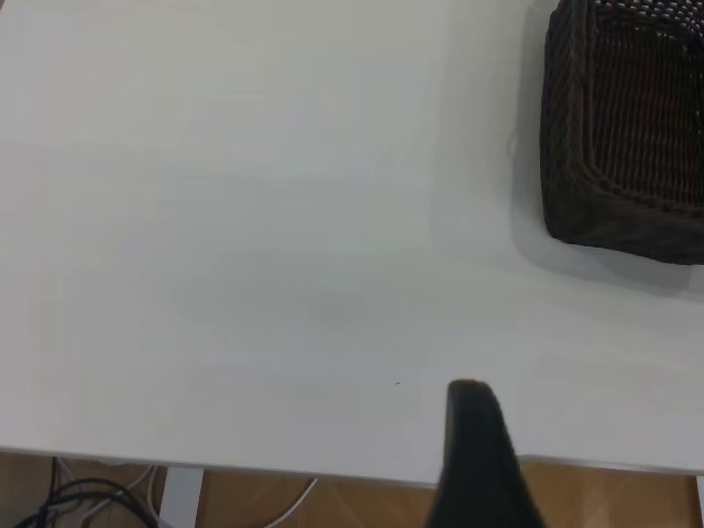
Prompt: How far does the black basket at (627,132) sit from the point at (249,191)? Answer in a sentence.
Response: Taking depth into account, the point at (249,191) and the black basket at (627,132) are 33.5 cm apart.

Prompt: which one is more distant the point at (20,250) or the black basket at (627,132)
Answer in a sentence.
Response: Between the point at (20,250) and the black basket at (627,132), the one lying at greater depth is the black basket at (627,132).

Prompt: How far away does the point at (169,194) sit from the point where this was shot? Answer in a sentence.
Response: The point at (169,194) is at a depth of 52.5 cm.

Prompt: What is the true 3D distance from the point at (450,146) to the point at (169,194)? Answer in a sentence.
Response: Taking depth into account, the point at (450,146) and the point at (169,194) are 23.6 cm apart.

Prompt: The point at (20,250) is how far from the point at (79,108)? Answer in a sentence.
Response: A string stretched from the point at (79,108) to the point at (20,250) would measure 13.1 cm.

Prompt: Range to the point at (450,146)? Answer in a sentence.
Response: The range from the camera to the point at (450,146) is 57.7 cm.

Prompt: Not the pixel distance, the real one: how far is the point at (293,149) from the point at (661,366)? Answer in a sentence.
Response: The direct distance between the point at (293,149) and the point at (661,366) works out to 33.5 cm.

